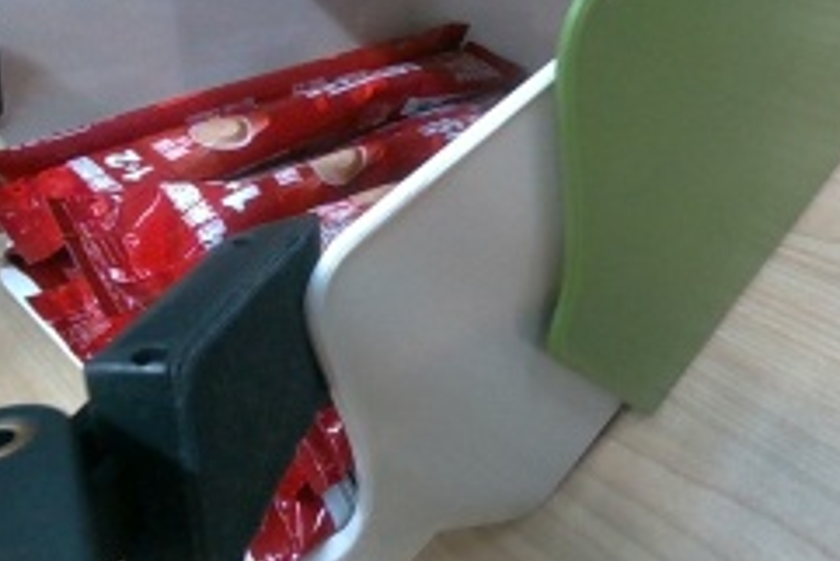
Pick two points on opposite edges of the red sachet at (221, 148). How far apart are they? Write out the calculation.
True size ~ 13.0 cm
Edges: (2, 229), (486, 52)
Apparent size = sqrt((486 - 2)**2 + (229 - 52)**2) = 515 px
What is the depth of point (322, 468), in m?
0.135
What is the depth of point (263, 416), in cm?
7.5
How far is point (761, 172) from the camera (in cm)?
18.9
